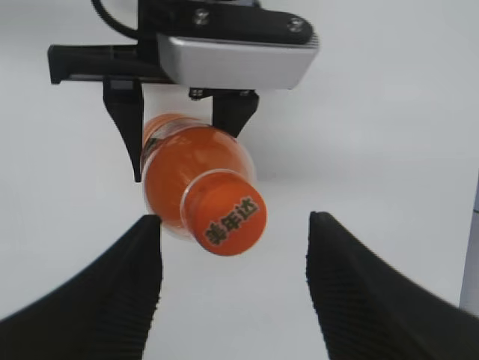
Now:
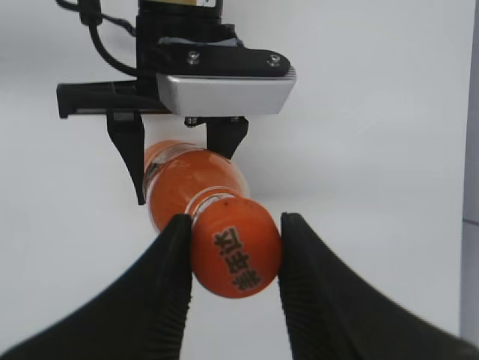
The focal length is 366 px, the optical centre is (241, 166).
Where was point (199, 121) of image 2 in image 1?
[205, 94]
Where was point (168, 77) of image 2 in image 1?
[171, 39]
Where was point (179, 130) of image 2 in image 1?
[182, 102]
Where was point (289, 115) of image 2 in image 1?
[300, 93]
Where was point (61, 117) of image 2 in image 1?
[53, 82]
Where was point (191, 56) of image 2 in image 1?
[199, 15]
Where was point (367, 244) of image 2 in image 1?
[373, 234]
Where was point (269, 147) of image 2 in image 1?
[277, 127]
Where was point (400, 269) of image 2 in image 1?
[405, 261]
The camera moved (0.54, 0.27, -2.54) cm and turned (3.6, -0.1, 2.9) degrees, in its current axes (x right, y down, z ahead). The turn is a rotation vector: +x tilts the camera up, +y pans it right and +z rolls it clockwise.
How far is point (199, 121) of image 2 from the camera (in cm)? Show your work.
In image 1: (205, 94)
Lens distortion: small
With the camera's turn undone = (205, 94) rotated by (-3.6, 0.1, -2.9) degrees = (203, 119)
Shift in x = 203 - 199 = 4 px, too small to triangulate
Depth ≈ 26.6 cm
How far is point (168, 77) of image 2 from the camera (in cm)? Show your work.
In image 1: (171, 39)
Lens distortion: small
With the camera's turn undone = (171, 39) rotated by (-3.6, 0.1, -2.9) degrees = (167, 68)
Shift in y = 68 - 77 = -9 px, too small to triangulate
Depth ≈ 18.2 cm
